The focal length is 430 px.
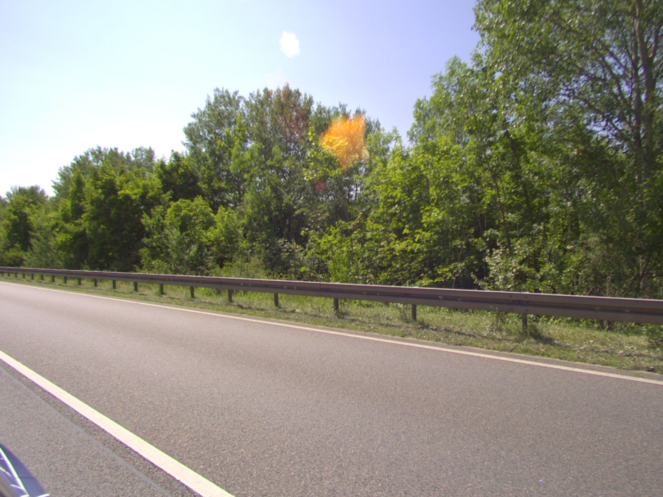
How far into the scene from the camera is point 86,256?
27538mm

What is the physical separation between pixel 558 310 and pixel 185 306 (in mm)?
9346

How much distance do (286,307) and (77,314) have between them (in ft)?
17.4

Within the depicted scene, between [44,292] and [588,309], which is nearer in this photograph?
[588,309]

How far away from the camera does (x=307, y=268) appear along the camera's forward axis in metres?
19.0

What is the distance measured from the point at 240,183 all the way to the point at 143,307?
17.5 m

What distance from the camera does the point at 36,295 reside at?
16.4 m

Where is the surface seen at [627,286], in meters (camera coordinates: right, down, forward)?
(6.49, 0.81, 9.15)

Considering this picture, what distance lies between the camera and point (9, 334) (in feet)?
27.0

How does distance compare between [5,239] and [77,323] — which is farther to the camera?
[5,239]

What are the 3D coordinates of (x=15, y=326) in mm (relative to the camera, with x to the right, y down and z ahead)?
(-6540, 1577, 9037)

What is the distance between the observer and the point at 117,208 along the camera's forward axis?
82.0 feet

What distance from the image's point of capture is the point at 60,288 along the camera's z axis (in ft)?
62.5

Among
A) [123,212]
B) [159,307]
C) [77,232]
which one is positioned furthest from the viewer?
[77,232]

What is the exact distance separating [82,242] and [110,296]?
47.8 ft

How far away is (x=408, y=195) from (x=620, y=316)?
33.0 ft

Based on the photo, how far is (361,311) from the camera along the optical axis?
351 inches

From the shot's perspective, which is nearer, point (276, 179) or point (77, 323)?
point (77, 323)

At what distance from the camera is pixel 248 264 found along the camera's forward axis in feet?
56.0

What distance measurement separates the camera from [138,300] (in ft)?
44.5

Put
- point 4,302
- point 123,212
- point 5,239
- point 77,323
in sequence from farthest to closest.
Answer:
point 5,239 → point 123,212 → point 4,302 → point 77,323

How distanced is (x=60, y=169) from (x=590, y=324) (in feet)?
208

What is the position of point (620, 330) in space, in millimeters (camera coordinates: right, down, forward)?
(5228, 1436, 7555)
